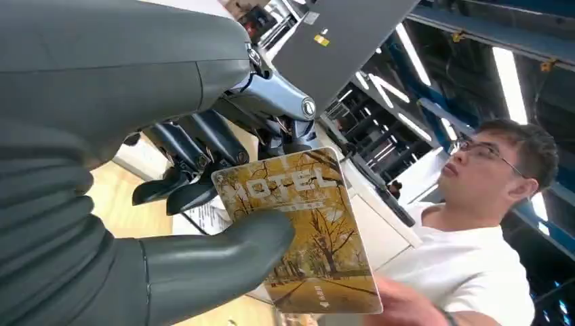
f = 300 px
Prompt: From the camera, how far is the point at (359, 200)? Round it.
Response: Approx. 42 centimetres

